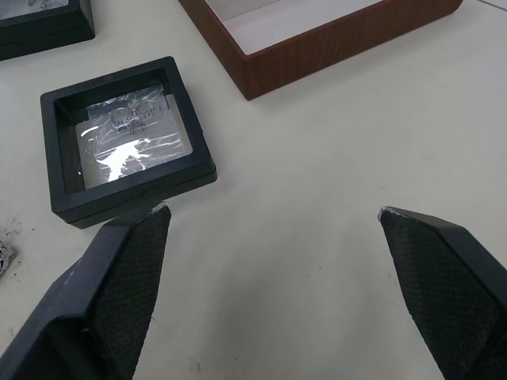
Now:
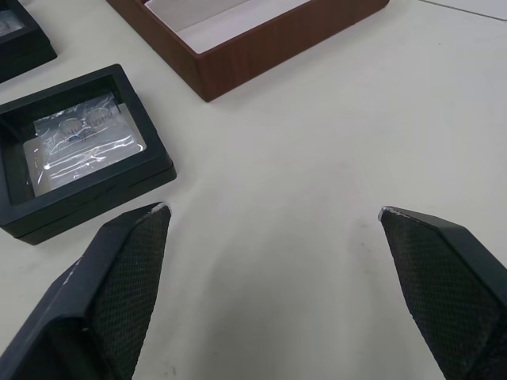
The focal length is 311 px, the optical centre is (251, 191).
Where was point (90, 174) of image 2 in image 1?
[137, 172]
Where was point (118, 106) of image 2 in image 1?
[167, 99]
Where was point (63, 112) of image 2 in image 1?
[115, 99]
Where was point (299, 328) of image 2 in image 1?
[318, 348]
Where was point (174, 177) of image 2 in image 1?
[214, 180]
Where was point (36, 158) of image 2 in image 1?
[87, 146]
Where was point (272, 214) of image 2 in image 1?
[305, 231]
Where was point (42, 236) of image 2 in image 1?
[90, 223]
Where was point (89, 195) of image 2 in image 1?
[135, 192]
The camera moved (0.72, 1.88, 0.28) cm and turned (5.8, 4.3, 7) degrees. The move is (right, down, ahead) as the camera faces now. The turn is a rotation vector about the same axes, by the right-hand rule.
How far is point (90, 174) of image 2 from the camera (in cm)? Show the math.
Same point in image 1: (137, 172)
Lens distortion: small
Corrected for the turn = (137, 172) rotated by (-5.8, -4.3, -7) degrees = (110, 219)
Parallax in y = 219 - 174 = 45 px
Pixels from centre = 219 - 191 = 28 px
Depth = (focal length · move down - pixels from centre · move ahead) / parallax = (311 · 1.88 - 28 · 0.28) / 45 = (584.68 - 7.84) / 45 = 576.84 / 45 = 12.8 cm
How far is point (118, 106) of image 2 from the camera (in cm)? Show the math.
Same point in image 1: (167, 99)
Lens distortion: small
Corrected for the turn = (167, 99) rotated by (-5.8, -4.3, -7) degrees = (135, 143)
Parallax in y = 143 - 106 = 37 px
Pixels from centre = 143 - 191 = -48 px
Depth = (focal length · move down - pixels from centre · move ahead) / parallax = (311 · 1.88 - (-48) · 0.28) / 37 = (584.68 - (-13.44)) / 37 = 598.12 / 37 = 16.2 cm
